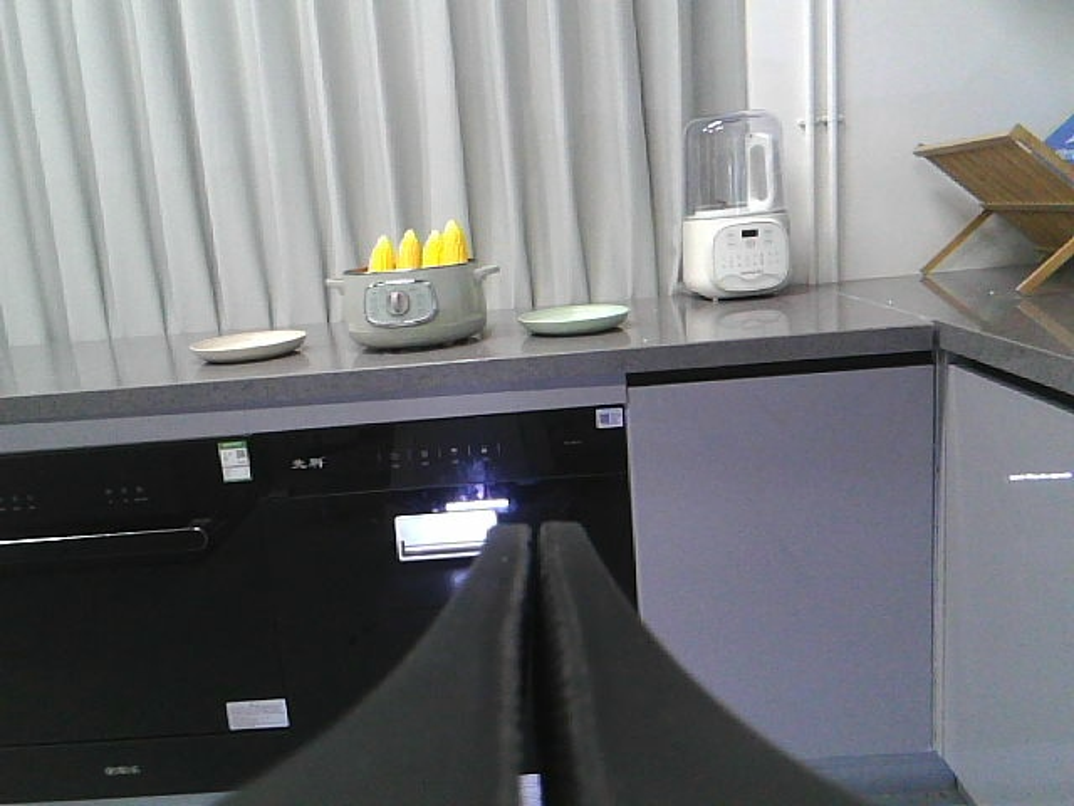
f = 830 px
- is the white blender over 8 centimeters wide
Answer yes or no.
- Yes
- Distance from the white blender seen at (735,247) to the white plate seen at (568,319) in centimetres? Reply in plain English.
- 38 centimeters
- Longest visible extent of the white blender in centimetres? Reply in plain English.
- I'd say 36 centimeters.
